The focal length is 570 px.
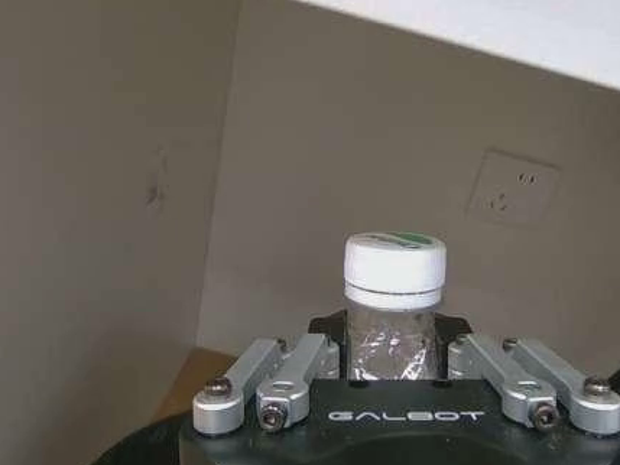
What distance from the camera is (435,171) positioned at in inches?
26.04

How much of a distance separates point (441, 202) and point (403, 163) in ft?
0.222

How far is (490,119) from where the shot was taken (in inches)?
24.75

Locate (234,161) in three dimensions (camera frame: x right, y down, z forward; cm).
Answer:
(-9.1, -8.8, 69.9)

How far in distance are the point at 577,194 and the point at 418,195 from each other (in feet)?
0.628

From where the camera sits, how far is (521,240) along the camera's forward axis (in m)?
0.687

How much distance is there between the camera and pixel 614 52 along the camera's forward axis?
0.128 m

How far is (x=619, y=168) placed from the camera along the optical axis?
635 millimetres

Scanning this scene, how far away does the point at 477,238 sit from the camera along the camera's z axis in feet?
2.274

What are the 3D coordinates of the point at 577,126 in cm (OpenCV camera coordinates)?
(30.8, -12.3, 62.2)

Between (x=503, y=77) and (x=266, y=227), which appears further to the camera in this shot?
(x=266, y=227)

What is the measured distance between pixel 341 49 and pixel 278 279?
0.312 meters

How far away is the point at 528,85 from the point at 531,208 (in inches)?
5.84

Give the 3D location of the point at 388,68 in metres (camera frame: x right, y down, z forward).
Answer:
(0.088, -0.185, 0.622)

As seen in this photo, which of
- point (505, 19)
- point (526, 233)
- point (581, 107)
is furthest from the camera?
point (526, 233)

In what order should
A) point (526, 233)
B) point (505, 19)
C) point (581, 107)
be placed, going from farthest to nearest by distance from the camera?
point (526, 233) > point (581, 107) > point (505, 19)

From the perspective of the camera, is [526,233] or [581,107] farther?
[526,233]

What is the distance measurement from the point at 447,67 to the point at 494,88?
6.0 cm

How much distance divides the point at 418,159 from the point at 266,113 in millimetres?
187

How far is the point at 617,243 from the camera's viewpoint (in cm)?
67.4

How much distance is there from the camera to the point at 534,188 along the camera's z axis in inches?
25.75

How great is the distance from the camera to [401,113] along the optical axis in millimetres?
640

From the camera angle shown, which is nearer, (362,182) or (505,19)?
(505,19)
